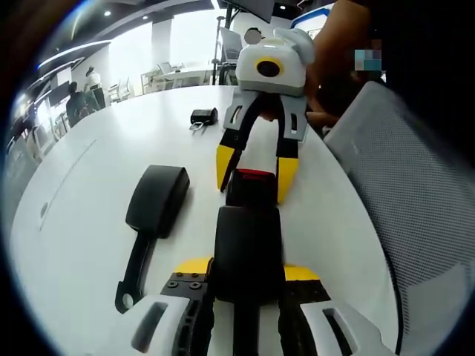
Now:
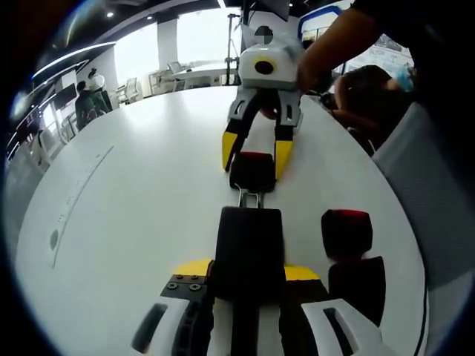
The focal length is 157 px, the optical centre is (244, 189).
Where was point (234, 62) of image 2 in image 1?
[219, 64]
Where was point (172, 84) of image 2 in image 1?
[162, 84]
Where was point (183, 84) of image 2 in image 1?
[172, 84]
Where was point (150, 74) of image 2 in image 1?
[142, 74]
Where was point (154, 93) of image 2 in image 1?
[145, 92]
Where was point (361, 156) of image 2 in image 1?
[309, 137]
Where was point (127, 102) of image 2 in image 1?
[118, 101]
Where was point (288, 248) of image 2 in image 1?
[195, 200]
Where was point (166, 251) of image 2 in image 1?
[115, 201]
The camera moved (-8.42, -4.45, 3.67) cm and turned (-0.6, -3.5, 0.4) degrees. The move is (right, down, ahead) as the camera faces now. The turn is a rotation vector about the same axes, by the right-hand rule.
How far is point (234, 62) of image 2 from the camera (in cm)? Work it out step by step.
Same point in image 1: (219, 64)
Lens distortion: too large to triangulate
Estimated depth: about 129.5 cm
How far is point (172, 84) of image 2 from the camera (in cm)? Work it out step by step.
Same point in image 1: (162, 84)
Lens distortion: too large to triangulate
Estimated depth: about 288.5 cm
